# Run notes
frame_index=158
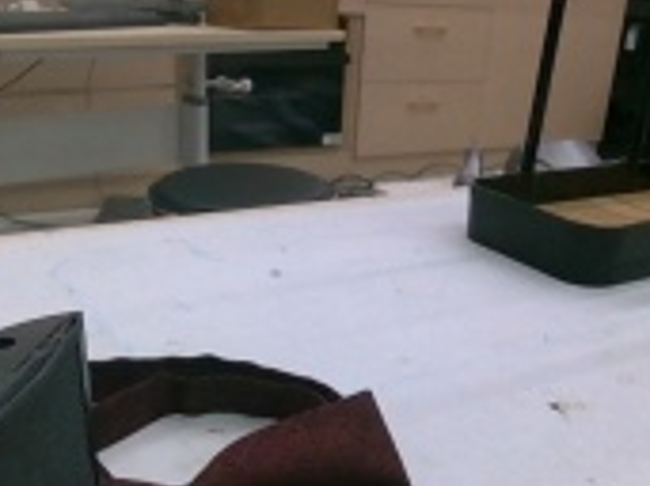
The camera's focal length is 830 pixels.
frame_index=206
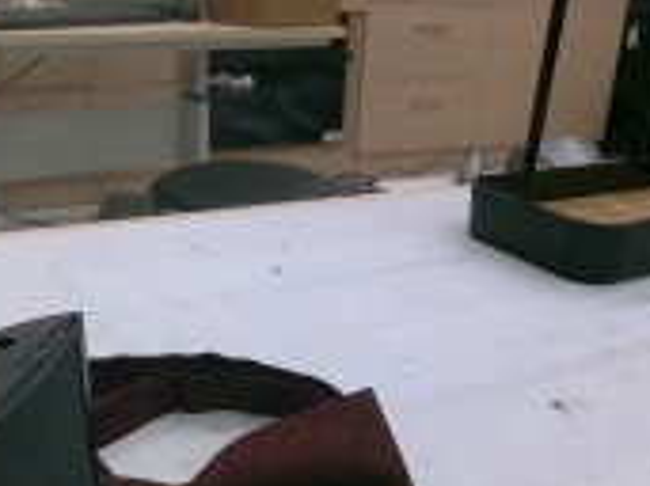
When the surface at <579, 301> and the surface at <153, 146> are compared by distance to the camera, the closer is the surface at <579, 301>.
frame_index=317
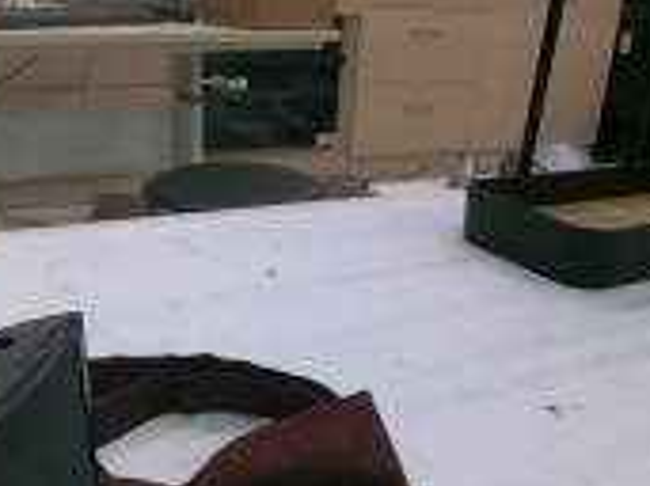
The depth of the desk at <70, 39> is 4 feet.
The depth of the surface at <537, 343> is 1 foot.
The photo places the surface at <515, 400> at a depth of 1 foot.
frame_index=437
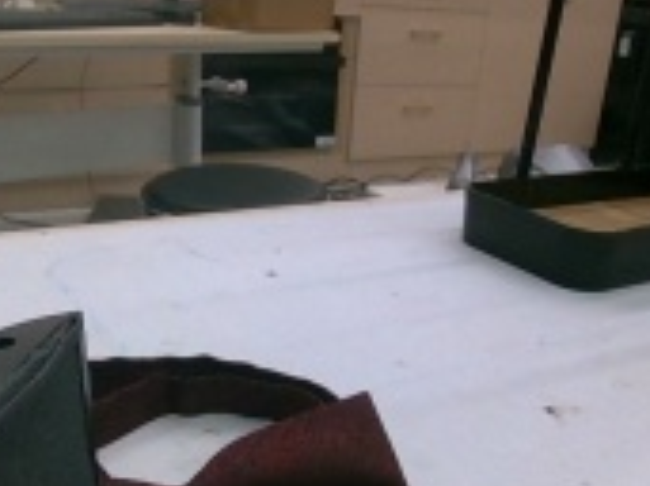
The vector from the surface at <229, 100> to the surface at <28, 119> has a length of 3 feet.
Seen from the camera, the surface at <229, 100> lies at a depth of 9 feet.
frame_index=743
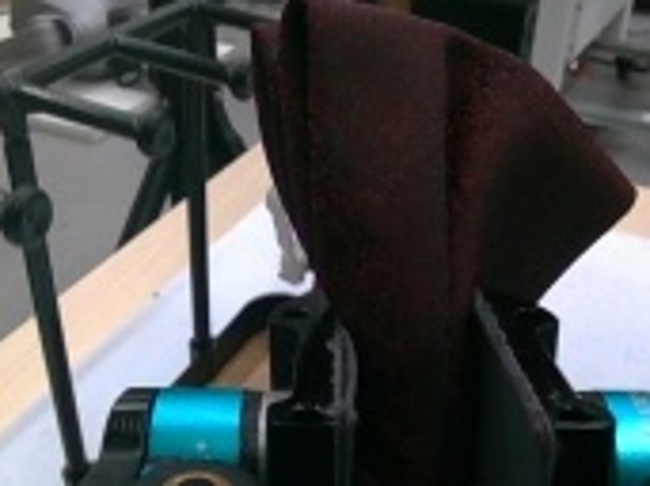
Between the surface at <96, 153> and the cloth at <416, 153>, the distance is 7 feet.
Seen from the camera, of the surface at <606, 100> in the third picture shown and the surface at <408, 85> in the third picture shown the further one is the surface at <606, 100> in the third picture shown.
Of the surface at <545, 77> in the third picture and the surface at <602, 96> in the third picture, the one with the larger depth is the surface at <602, 96> in the third picture.
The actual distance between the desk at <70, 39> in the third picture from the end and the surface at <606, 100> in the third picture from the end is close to 9 feet.
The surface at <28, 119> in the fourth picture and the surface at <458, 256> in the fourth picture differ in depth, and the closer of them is the surface at <458, 256> in the fourth picture.
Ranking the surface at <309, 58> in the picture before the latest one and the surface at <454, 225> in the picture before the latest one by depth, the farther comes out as the surface at <309, 58> in the picture before the latest one.
